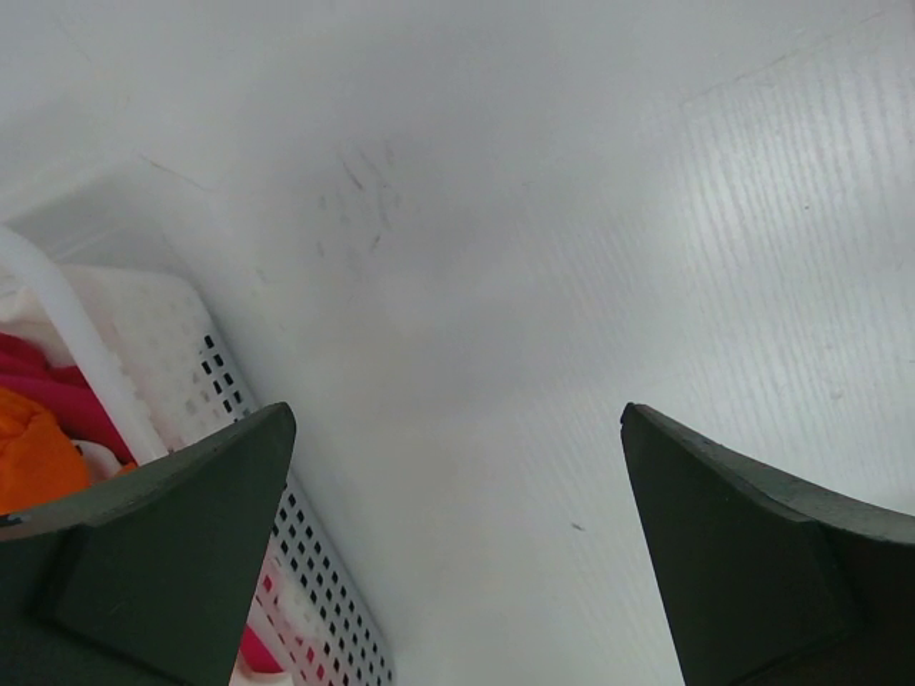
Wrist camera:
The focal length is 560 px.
If the white perforated basket near (140, 336) is the target, which direction of camera turn would worsen the aim, left or right? -> right
Suppose the image is mirrored so that its top and bottom trade places. Is the cloth near (43, 468) then on the left or right side? -> left
Does the part of the white perforated basket near (140, 336) lie within pixel columns width / 2 to width? -> no
Should a centred tool travel away from or towards the left side of the frame to grab the cloth near (43, 468)? -> towards
